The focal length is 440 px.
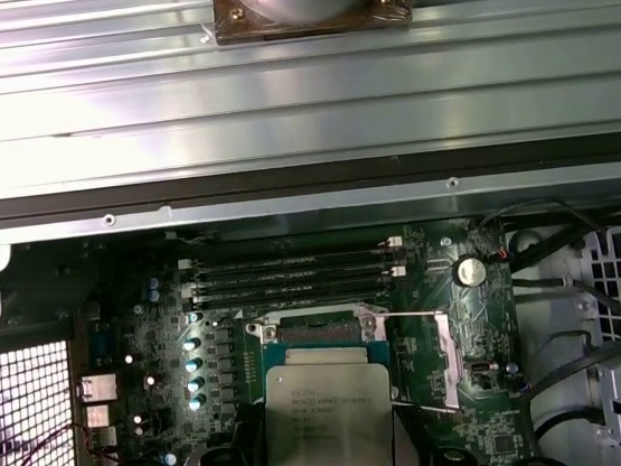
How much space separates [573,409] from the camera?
12.60 inches

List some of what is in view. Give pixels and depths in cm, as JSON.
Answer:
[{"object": "cpu", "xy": [330, 428], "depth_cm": 14.5}]

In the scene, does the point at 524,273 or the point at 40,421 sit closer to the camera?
the point at 40,421

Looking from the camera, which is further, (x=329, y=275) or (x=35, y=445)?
(x=329, y=275)

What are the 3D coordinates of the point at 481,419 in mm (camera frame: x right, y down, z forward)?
(121, 132, 309)

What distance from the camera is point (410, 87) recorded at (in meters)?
0.35

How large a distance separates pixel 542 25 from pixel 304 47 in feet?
0.61

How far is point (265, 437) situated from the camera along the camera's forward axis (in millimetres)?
143

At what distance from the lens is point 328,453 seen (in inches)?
5.64

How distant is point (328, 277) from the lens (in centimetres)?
31.9

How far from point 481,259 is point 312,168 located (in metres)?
0.20

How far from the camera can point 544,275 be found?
0.34 meters

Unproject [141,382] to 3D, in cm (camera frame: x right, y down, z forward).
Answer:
(-12.1, 10.7, 31.1)

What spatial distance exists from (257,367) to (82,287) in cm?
12.9

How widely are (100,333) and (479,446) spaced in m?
0.28

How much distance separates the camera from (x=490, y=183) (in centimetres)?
17.8

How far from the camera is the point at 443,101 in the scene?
1.131 feet
